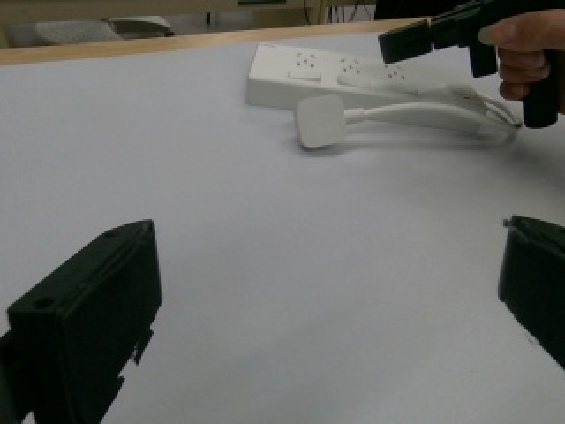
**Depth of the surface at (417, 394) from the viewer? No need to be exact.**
The distance between the lens and the surface at (417, 394) is 7 inches.

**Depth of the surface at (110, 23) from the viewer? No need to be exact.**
The distance between the lens and the surface at (110, 23) is 70 inches.

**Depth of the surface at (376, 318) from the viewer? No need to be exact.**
The distance between the lens and the surface at (376, 318) is 8 inches.

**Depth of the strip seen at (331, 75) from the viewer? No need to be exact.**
The distance between the lens and the strip seen at (331, 75) is 14 inches.

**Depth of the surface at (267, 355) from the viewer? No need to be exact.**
The distance between the lens and the surface at (267, 355) is 7 inches.

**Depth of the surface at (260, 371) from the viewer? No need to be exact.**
The distance between the lens and the surface at (260, 371) is 7 inches.

